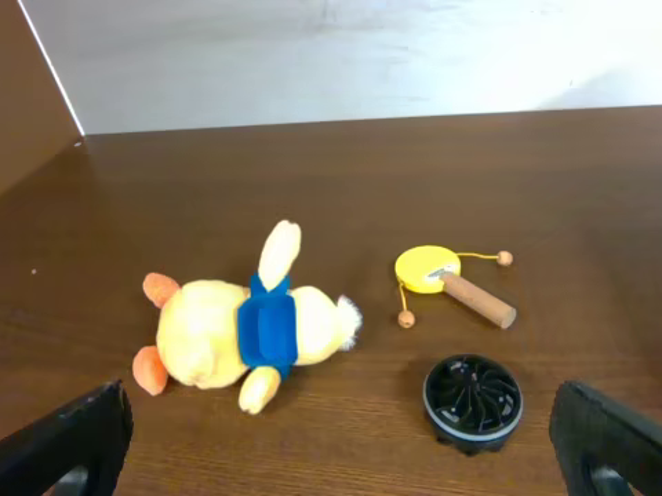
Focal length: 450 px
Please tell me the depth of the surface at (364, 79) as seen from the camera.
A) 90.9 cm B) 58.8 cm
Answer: B) 58.8 cm
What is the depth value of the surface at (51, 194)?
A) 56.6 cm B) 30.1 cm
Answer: A) 56.6 cm
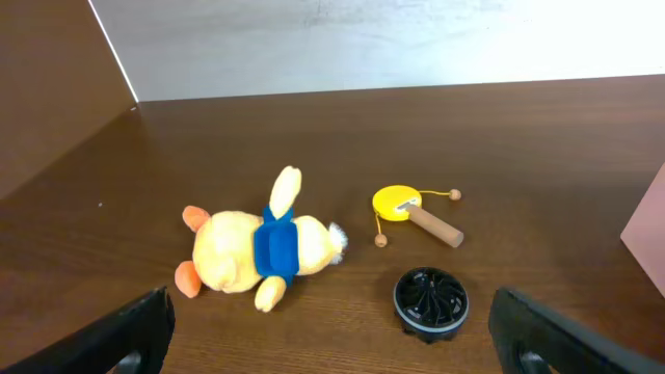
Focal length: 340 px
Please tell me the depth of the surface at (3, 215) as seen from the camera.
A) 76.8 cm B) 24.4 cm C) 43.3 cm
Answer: C) 43.3 cm
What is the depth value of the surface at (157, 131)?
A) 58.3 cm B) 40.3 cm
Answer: A) 58.3 cm
